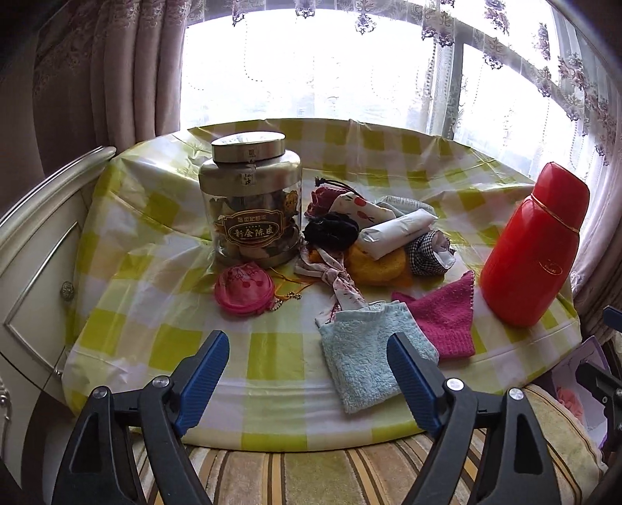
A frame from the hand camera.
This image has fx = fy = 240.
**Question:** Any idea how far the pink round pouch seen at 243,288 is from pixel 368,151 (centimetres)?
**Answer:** 48.1

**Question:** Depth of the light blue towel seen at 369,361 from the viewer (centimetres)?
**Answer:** 20.0

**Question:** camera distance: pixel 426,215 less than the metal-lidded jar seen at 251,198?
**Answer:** Nope.

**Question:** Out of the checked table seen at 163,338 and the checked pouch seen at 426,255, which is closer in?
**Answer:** checked table

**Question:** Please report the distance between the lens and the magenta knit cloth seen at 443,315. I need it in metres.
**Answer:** 0.246

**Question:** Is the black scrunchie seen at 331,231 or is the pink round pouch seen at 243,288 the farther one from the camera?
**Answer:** black scrunchie

